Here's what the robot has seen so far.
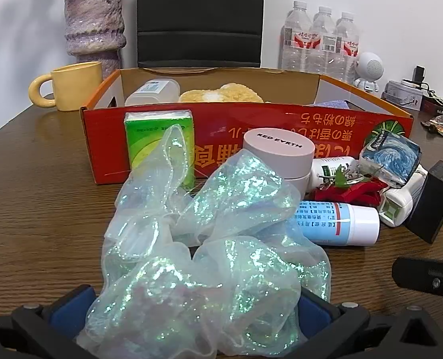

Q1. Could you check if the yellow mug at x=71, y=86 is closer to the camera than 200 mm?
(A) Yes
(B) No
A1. (B)

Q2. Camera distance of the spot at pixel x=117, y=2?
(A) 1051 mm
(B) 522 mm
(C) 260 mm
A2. (B)

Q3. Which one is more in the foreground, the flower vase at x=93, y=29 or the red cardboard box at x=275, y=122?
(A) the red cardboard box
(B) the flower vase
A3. (A)

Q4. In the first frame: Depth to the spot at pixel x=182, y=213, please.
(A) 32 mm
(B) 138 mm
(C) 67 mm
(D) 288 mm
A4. (B)

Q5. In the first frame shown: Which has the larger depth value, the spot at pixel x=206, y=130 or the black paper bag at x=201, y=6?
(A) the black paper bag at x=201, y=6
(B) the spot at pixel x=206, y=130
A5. (A)

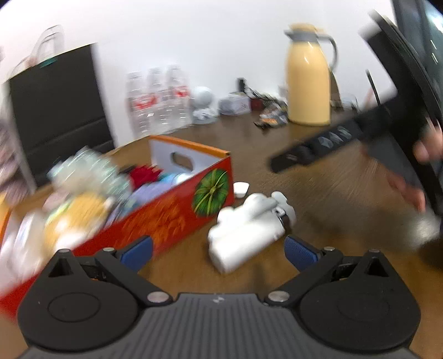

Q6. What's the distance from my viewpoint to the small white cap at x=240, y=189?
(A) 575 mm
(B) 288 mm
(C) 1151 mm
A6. (B)

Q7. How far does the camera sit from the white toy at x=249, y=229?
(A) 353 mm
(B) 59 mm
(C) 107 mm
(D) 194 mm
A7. (D)

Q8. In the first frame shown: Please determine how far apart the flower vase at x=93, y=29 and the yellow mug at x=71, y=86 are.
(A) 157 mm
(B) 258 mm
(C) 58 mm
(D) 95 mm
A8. (A)

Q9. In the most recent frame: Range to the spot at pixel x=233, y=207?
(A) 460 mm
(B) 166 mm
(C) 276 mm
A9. (C)

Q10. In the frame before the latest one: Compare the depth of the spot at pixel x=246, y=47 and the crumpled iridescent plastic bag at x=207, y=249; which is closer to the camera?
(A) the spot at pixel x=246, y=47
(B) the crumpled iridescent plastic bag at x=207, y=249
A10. (B)

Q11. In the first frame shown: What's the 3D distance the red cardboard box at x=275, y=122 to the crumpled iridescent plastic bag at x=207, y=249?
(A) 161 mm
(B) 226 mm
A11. (A)

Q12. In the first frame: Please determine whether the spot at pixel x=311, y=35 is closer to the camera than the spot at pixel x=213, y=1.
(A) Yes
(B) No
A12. (B)

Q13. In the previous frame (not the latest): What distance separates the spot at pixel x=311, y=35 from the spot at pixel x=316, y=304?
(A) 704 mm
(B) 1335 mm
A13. (A)

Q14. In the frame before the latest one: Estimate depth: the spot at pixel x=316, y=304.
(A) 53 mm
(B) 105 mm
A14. (B)

